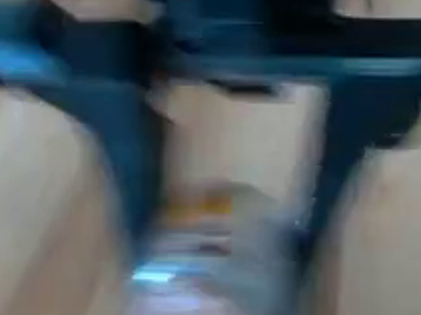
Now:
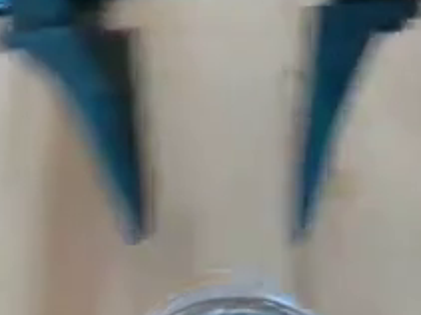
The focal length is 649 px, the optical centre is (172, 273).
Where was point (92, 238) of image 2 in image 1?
hidden
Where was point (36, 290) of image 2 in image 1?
[54, 216]
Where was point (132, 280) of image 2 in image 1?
hidden
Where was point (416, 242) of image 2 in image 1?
out of view
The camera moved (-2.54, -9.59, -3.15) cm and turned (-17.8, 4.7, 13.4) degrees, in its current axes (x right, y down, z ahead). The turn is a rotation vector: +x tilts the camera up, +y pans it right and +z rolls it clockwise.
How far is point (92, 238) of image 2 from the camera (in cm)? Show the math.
Match in image 1: hidden, so can't triangulate
Estimated depth ≈ 28.7 cm
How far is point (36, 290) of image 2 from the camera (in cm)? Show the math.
Match in image 1: (54, 216)
Lens distortion: small
With the camera's turn undone = (54, 216) rotated by (17.8, -4.7, -13.4) degrees = (-49, 38)
Parallax in y = 38 − 290 = -252 px
Pixels from centre = 38 − 273 = -235 px
Depth = (focal length × move down − pixels from centre × move ahead) / parallax = (649 × (-9.59) − (-235) × (-3.15)) / (-252) = (-6223.91 − 740.25) / (-252) = -6964.16 / (-252) = 27.6 cm
